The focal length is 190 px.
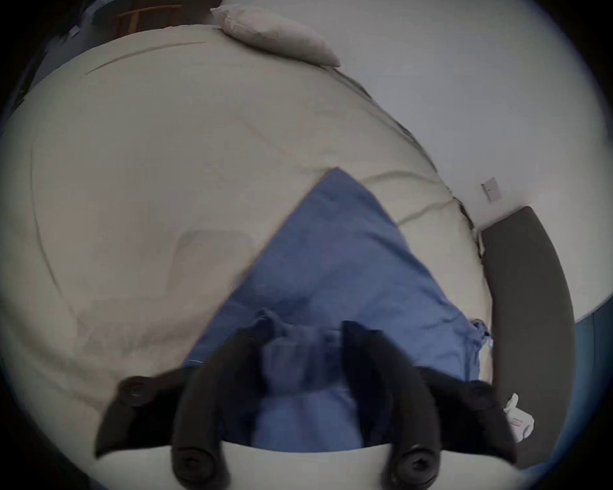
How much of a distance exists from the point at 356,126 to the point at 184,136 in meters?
0.342

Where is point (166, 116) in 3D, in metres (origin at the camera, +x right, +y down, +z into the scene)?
(-0.134, -0.123, 0.116)

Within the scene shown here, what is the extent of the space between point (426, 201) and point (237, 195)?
0.446 metres

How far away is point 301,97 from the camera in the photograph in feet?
0.875

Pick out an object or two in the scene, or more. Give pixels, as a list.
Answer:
- pillow (275, 35)

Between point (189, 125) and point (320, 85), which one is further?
point (320, 85)

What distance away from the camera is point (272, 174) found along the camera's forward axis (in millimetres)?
155

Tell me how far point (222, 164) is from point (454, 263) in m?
0.513

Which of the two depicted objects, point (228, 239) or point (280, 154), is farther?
point (280, 154)

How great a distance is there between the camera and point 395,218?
9.85 inches

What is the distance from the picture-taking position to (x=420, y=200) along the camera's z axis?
1.181 ft

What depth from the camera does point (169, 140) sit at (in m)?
0.111

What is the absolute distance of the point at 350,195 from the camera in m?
0.199

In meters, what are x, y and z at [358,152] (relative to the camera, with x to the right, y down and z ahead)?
(0.085, -0.151, 0.272)

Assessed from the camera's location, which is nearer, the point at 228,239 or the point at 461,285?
the point at 228,239

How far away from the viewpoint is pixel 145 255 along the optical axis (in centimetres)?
8.0

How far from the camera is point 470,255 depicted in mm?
560

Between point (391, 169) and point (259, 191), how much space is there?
299 mm
